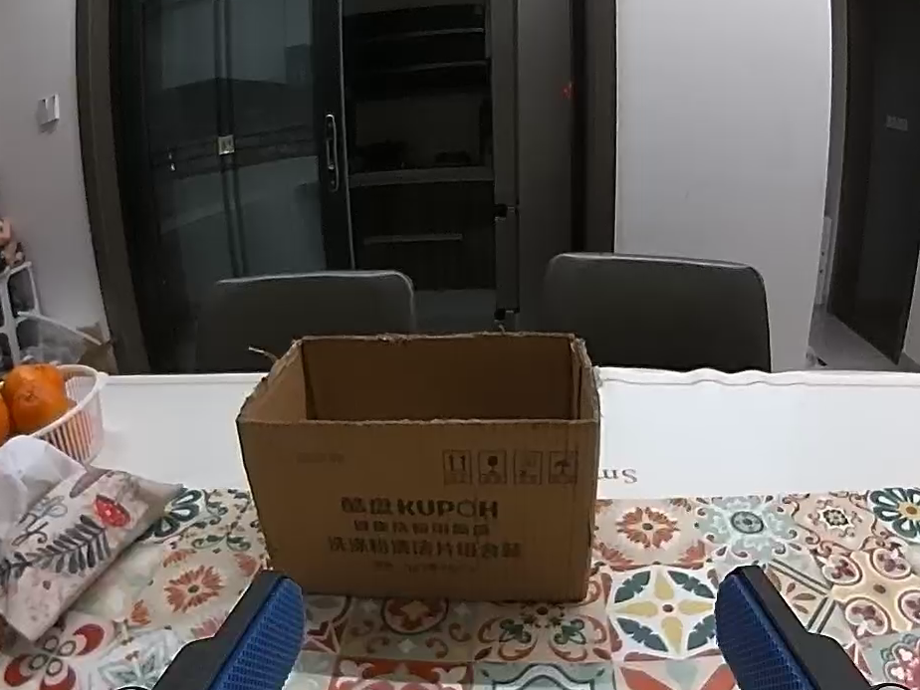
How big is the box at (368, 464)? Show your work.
Real size ≈ 22.6 cm
Edge pixels: (245, 463), (597, 467)
Size in pixels = √((597 − 245)² + (467 − 463)²) = 352 px
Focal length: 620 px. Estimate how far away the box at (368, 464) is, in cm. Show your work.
Distance = focal length × real size ÷ size in pixels = 620 × 22.6 ÷ 352 = 39.8 cm
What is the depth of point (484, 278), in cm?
350.5
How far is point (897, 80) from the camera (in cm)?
239.1
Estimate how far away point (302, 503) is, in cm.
38.9
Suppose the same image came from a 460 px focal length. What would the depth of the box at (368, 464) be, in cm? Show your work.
Distance = focal length × real size ÷ size in pixels = 460 × 22.6 ÷ 352 = 29.5 cm
